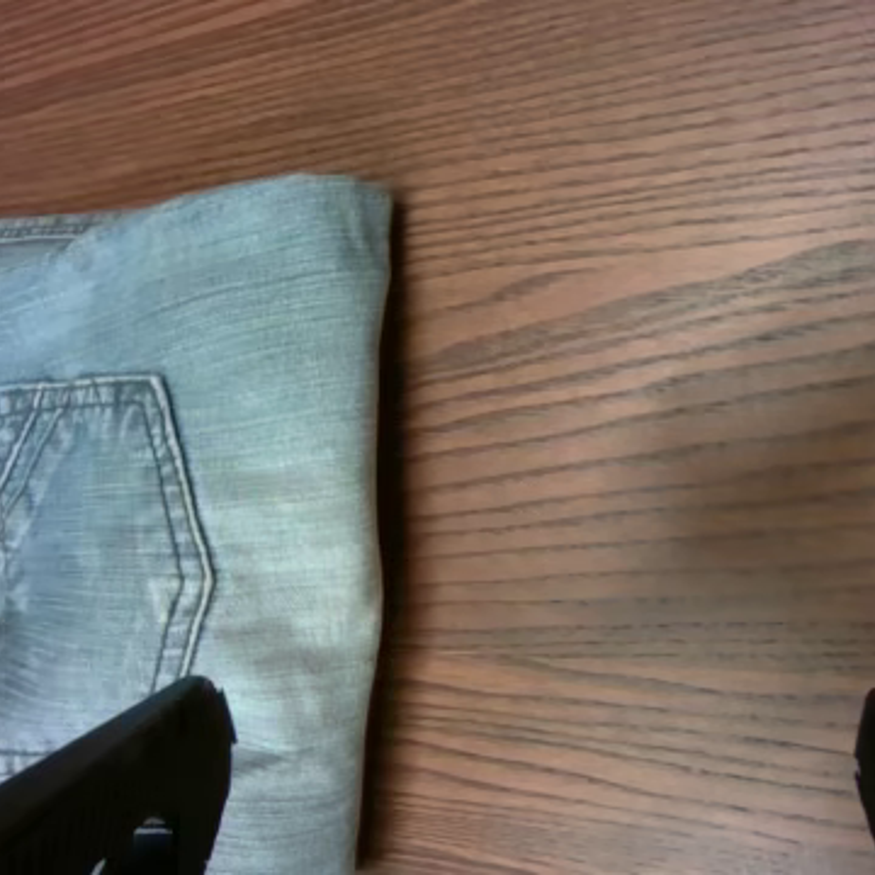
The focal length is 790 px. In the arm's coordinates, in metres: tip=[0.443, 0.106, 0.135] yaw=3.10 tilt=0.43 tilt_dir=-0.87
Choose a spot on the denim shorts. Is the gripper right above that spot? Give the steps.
Denim shorts: at (76, 426)
Spot straight below the gripper: (689, 501)
Gap right in the image ~ -0.199 m
Gap up in the image ~ 0.017 m
Image right, in the arm's axes = (cos(yaw), sin(yaw)) = (cos(3.10), sin(3.10)) = (-0.999, 0.042)
Image up, in the arm's axes = (-sin(yaw), cos(yaw)) = (-0.042, -0.999)
Move = gap right * image right + gap up * image up = -0.199 * (-0.999, 0.042) + 0.017 * (-0.042, -0.999) = (0.198, -0.025) m
Goal = tip + move = (0.443, 0.106) + (0.198, -0.025) = (0.641, 0.081) m
Length of the move = sqrt(0.198**2 + (-0.025)**2) = 0.200 m
Lined up (within 0.02 m)? 0.200 >= 0.02, so no
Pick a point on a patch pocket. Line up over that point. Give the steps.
Patch pocket: at (125, 497)
Spot straight below the gripper: (689, 501)
Gap right in the image ~ -0.174 m
Gap up in the image ~ -0.004 m
Image right, in the arm's axes = (cos(yaw), sin(yaw)) = (cos(3.10), sin(3.10)) = (-0.999, 0.042)
Image up, in the arm's axes = (-sin(yaw), cos(yaw)) = (-0.042, -0.999)
Move = gap right * image right + gap up * image up = -0.174 * (-0.999, 0.042) + (-0.004) * (-0.042, -0.999) = (0.174, -0.003) m
Goal = tip + move = (0.443, 0.106) + (0.174, -0.003) = (0.617, 0.103) m
Length of the move = sqrt(0.174**2 + (-0.003)**2) = 0.174 m
Lined up before moving (within 0.02 m)? 0.174 >= 0.02, so no
